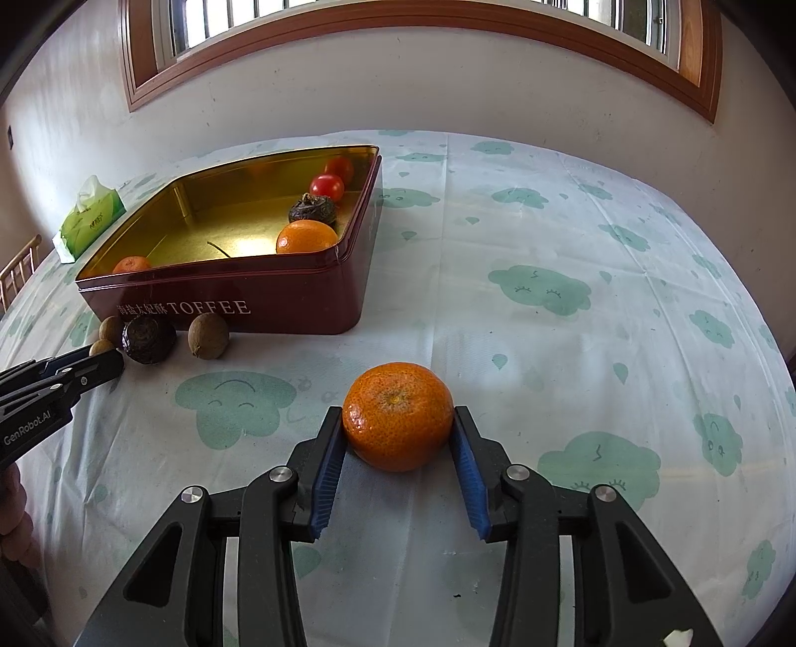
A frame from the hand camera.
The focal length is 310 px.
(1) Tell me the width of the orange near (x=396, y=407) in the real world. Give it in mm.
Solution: 39
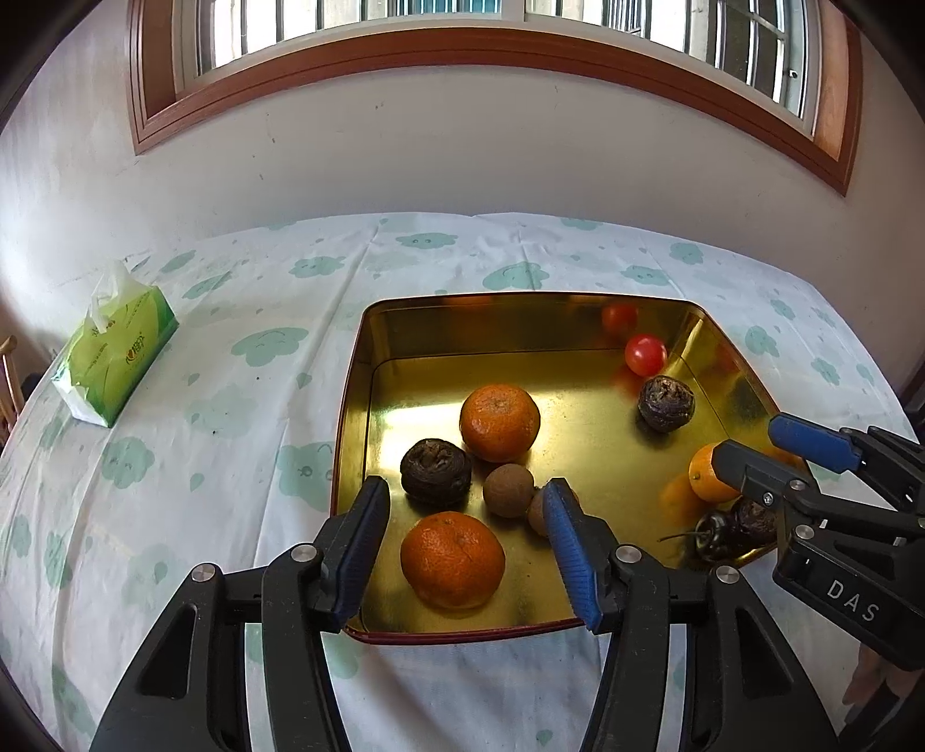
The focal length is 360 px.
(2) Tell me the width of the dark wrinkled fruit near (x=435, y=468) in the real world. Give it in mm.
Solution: 34
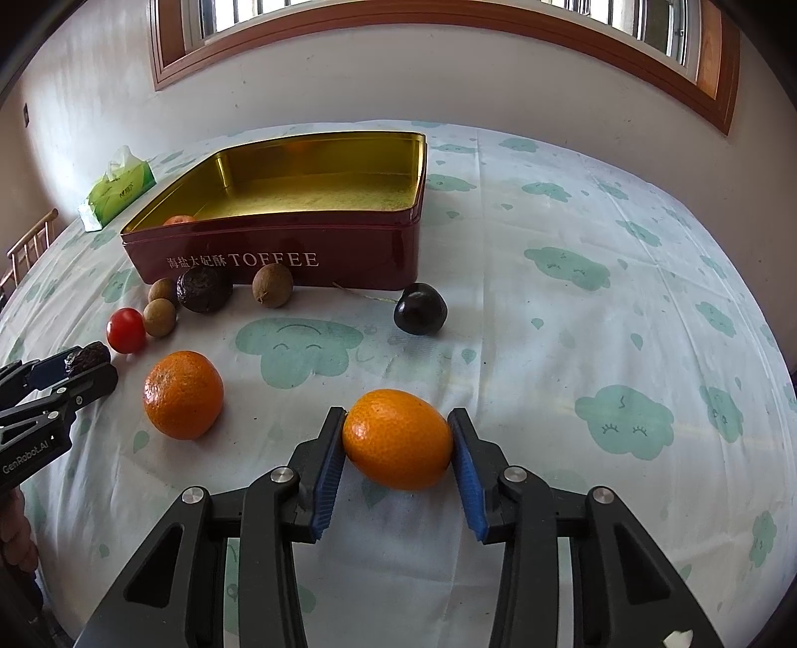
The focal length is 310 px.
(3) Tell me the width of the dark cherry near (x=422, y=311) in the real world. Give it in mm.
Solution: 24
